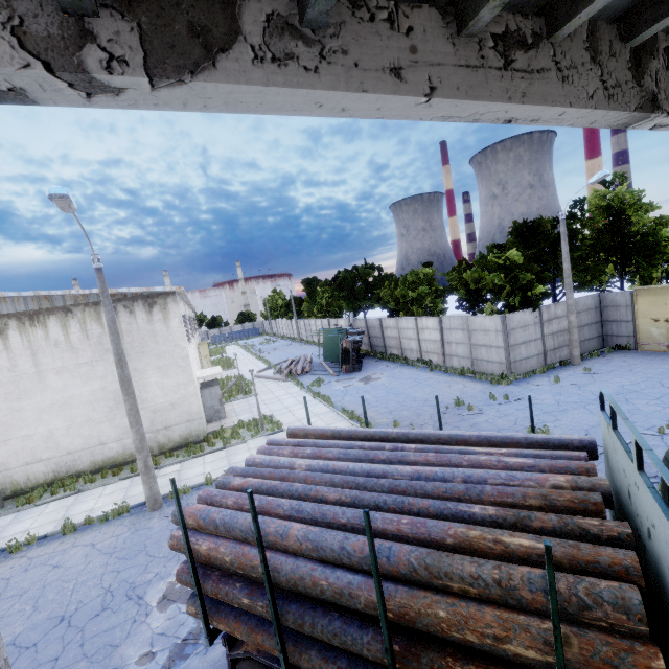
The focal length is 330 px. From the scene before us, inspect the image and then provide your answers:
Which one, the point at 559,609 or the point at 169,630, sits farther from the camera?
the point at 169,630

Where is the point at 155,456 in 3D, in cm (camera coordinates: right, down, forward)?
(-898, 610, 1675)

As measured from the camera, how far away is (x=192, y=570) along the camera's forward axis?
4660mm

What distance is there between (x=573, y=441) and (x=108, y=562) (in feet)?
39.3

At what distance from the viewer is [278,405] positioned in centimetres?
2212

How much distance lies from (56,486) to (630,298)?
32.3 metres

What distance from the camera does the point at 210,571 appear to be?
4.86 meters

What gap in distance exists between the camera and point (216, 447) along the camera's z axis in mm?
16562

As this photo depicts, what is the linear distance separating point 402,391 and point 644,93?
18135 mm

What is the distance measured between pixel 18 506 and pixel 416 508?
17672mm

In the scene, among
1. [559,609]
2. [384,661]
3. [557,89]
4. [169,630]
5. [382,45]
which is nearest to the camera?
[382,45]

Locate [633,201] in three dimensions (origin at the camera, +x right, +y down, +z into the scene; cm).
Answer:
(2079, -925, 2322)

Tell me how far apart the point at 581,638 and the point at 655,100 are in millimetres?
5092

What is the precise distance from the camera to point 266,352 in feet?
166

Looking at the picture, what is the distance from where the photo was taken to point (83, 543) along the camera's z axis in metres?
10.6

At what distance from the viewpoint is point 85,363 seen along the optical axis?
612 inches

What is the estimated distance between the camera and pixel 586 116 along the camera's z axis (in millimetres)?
3279

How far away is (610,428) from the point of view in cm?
437

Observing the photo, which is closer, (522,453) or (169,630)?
(522,453)

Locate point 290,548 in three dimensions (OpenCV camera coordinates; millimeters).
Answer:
(-534, 2569, 4020)

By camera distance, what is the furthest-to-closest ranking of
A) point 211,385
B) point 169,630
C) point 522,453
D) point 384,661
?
point 211,385 > point 169,630 > point 522,453 > point 384,661

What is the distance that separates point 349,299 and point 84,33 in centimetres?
4184
